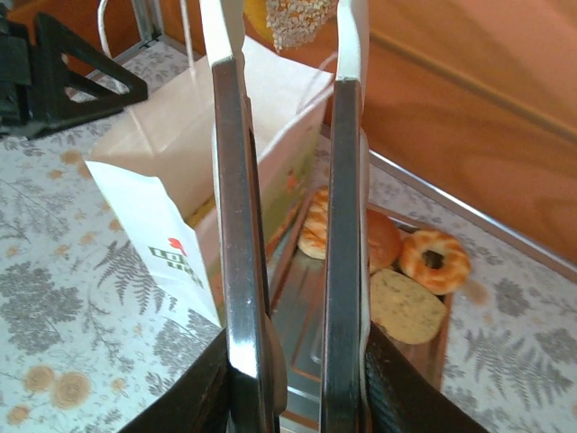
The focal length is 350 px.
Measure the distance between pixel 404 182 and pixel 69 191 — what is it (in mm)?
553

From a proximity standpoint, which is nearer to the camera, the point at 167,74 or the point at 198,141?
the point at 198,141

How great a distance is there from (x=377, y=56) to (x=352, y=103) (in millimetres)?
525

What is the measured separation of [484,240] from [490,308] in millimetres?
120

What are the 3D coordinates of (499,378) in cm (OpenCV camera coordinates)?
(28.8, 21.8, 47.9)

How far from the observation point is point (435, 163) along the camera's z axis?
621 mm

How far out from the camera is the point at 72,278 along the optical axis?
0.473 m

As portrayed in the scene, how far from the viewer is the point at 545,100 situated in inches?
18.09

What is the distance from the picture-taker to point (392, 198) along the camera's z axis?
60.8 centimetres

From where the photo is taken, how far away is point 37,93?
0.215 metres

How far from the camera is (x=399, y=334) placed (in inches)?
18.56

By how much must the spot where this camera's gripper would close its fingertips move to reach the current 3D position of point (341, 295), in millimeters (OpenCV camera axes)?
(9, -16, -23)

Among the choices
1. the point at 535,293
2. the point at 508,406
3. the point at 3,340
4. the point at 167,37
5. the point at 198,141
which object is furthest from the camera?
the point at 167,37

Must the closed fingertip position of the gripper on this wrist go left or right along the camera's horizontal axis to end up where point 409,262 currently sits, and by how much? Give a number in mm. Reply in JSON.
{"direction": "right", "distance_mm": 175}

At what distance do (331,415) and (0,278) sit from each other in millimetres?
556

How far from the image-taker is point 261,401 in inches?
2.73

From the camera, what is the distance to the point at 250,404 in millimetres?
69

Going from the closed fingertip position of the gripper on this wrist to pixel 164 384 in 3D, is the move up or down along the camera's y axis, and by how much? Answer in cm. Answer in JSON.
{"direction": "down", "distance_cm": 16.9}

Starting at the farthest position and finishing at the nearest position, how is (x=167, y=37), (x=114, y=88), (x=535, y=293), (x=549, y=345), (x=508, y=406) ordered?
(x=167, y=37)
(x=114, y=88)
(x=535, y=293)
(x=549, y=345)
(x=508, y=406)

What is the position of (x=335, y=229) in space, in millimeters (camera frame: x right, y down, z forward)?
(10, 2, 77)

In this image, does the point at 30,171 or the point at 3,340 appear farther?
the point at 30,171

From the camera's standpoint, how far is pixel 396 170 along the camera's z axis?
2.110 feet

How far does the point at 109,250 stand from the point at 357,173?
1.649 ft

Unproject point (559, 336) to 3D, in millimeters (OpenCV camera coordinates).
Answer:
(403, 175, 520)

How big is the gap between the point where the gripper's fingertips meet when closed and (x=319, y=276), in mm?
428

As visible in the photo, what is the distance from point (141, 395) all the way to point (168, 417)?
1.422 ft
